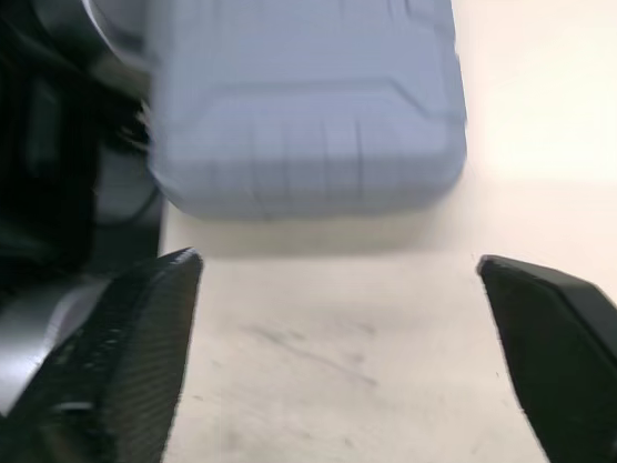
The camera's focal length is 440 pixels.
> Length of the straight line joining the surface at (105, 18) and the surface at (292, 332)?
0.269 m
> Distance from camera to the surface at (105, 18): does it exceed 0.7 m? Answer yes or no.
No
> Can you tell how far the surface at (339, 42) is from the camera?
0.141 m
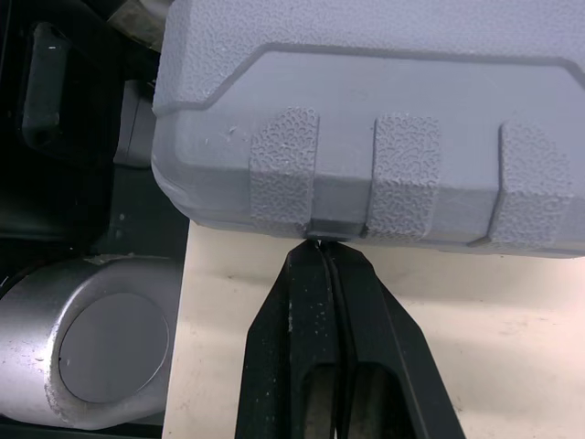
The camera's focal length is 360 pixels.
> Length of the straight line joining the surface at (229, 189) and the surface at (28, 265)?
0.192 m
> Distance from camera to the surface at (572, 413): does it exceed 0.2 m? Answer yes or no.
No
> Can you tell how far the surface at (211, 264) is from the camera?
0.115 m
